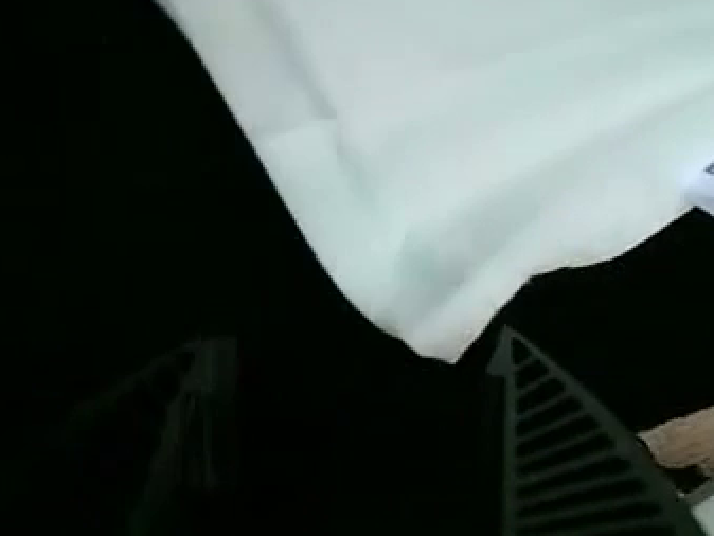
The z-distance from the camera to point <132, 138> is 0.181 m.
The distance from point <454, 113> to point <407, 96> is 0.010 m.
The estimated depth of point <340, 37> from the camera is 0.180 m.
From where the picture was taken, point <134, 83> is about 0.175 m away.
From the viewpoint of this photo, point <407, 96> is 0.187 m away.
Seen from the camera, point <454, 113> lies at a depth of 0.190 m.
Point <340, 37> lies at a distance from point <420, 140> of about 0.026 m.
